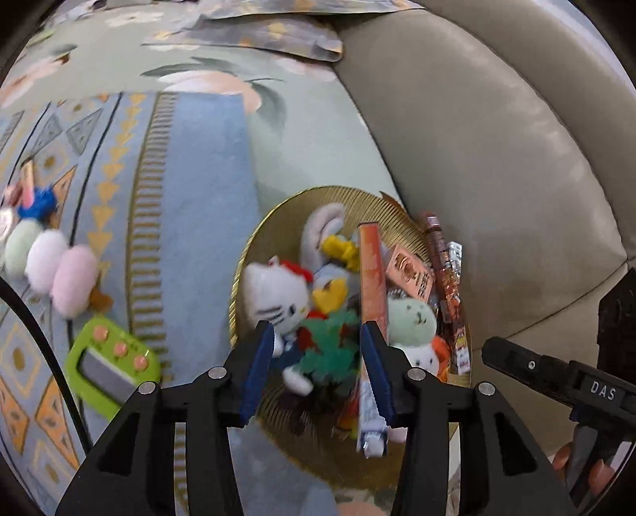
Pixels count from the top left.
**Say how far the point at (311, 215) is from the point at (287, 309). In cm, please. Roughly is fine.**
9

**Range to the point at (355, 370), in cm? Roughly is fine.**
16

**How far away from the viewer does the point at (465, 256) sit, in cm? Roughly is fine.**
31

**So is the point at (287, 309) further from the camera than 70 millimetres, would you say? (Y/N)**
Y

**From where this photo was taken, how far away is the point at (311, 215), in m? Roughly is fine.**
0.20

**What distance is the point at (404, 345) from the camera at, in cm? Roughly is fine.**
16

